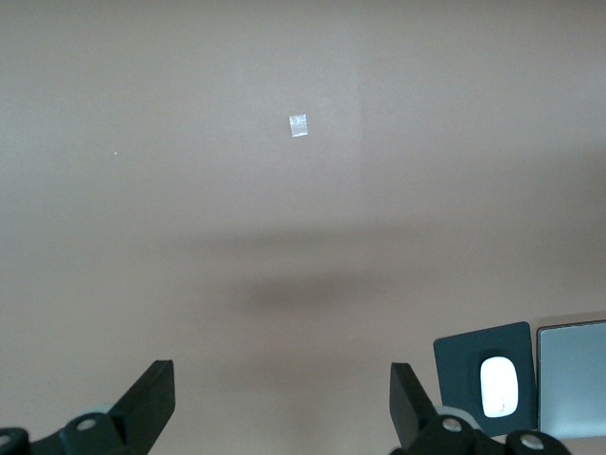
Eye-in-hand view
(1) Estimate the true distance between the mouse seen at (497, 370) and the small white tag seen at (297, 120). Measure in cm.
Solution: 51.8 cm.
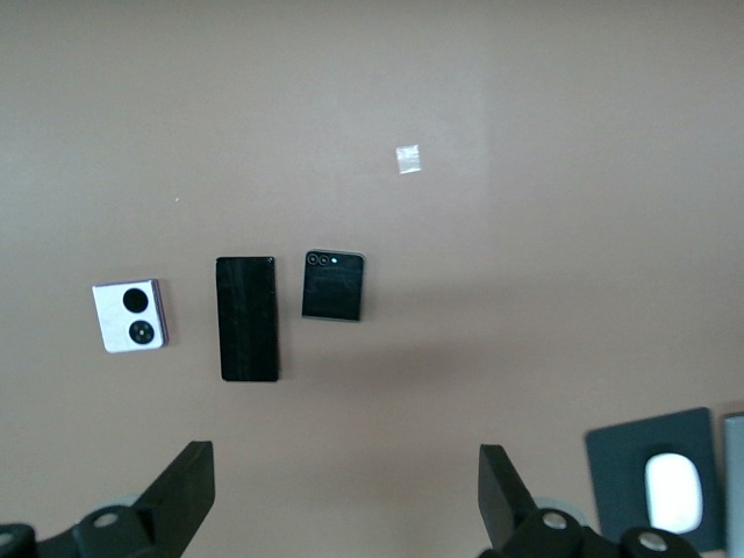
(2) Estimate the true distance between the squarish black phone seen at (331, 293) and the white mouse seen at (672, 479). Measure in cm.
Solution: 49.3 cm.
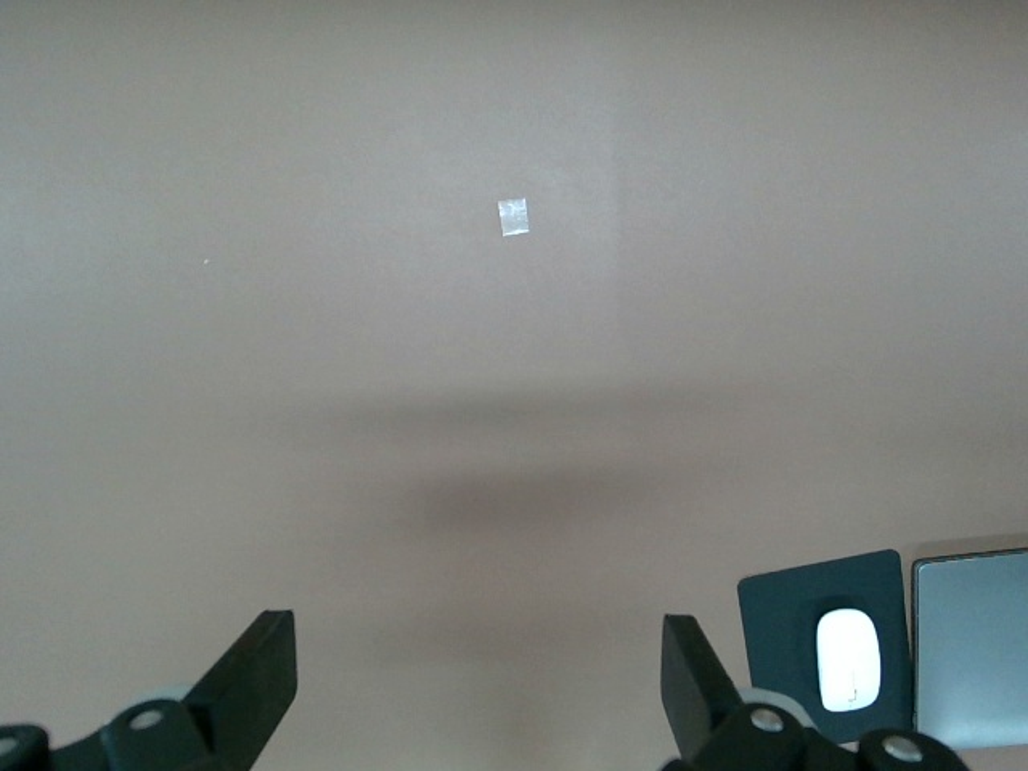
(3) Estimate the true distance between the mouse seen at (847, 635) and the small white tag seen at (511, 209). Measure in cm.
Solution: 52.2 cm.
